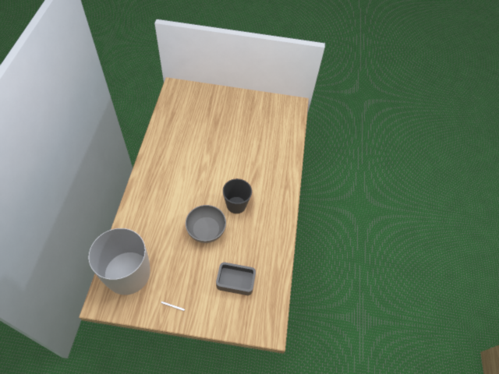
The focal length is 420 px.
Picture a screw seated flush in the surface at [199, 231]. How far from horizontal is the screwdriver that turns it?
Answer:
90°
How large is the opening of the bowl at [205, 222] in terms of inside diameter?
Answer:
4.2 inches
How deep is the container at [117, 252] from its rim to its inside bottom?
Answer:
5.1 inches
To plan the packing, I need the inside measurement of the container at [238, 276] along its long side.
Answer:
3.3 inches
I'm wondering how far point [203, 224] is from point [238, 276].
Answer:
7.3 inches
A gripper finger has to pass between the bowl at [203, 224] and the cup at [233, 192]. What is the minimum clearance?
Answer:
1.0 inches
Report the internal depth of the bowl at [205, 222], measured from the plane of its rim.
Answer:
1.5 inches
